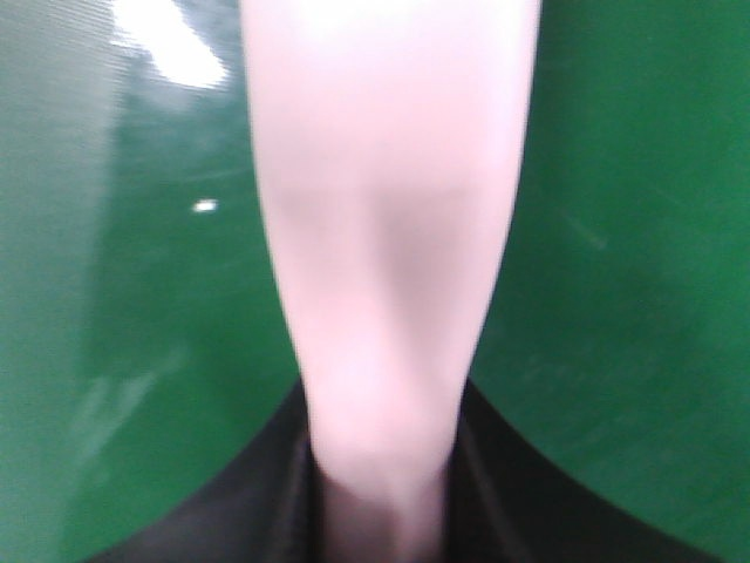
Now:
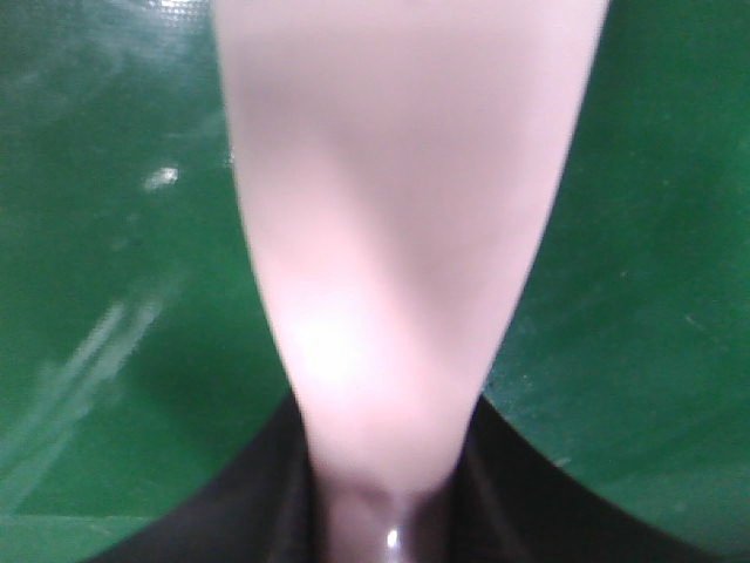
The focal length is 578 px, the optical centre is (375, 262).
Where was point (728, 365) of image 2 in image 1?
[694, 490]
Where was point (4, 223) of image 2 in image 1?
[190, 357]
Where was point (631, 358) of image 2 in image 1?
[623, 481]
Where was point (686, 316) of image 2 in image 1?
[662, 451]
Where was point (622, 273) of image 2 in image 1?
[618, 418]
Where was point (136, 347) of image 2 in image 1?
hidden
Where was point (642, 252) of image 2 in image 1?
[631, 404]
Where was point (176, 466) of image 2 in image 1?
hidden
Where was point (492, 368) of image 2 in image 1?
hidden
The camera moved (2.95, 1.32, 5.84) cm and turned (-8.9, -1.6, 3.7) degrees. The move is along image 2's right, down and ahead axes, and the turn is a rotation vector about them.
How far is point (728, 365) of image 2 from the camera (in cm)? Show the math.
In image 1: (694, 490)
Lens distortion: small
Corrected for the turn = (694, 490) rotated by (8.9, 1.6, -3.7) degrees = (711, 374)
Disparity in x = 711 - 728 = -17 px
Pixels from centre = 711 - 375 = 336 px
Depth = (focal length × move right - pixels from centre × move ahead) / disparity = (578 × 2.95 - 336 × 5.84) / (-17) = (1705.1 - 1962.24) / (-17) = -257.14 / (-17) = 15.1 cm
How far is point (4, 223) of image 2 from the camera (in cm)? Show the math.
In image 1: (190, 357)
Lens distortion: small
Corrected for the turn = (190, 357) rotated by (8.9, 1.6, -3.7) degrees = (214, 277)
Disparity in x = 214 - 4 = 210 px
Pixels from centre = 214 - 375 = -161 px
Depth = (focal length × move right - pixels from centre × move ahead) / disparity = (578 × 2.95 - (-161) × 5.84) / 210 = (1705.1 - (-940.24)) / 210 = 2645.34 / 210 = 12.6 cm
